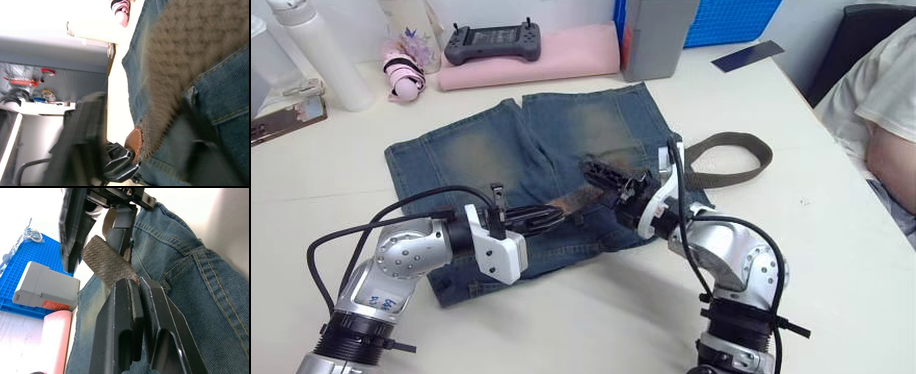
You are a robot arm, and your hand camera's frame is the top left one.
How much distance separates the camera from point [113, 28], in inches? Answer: The camera is 24.2 in from point [113, 28].
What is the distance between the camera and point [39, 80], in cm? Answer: Maybe 112.3 cm.
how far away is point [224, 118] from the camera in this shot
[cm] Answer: It's roughly 13.1 cm from the lens.
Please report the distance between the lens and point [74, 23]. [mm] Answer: 582 mm or so.
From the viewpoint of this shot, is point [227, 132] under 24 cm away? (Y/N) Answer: Y
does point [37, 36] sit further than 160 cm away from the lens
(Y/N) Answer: N
